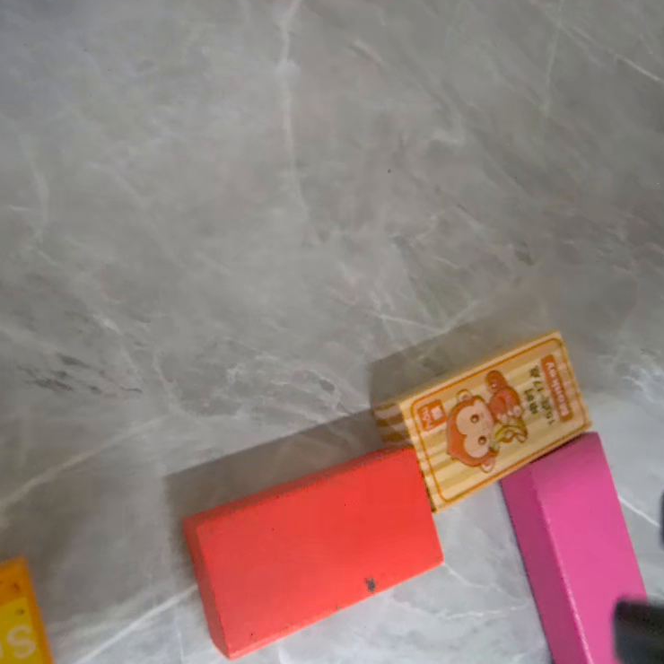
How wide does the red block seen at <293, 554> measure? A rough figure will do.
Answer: 0.03 meters
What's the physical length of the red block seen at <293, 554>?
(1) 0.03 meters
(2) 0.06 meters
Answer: (2) 0.06 meters
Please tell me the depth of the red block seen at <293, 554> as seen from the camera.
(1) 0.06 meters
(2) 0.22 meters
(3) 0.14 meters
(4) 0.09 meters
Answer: (3) 0.14 meters
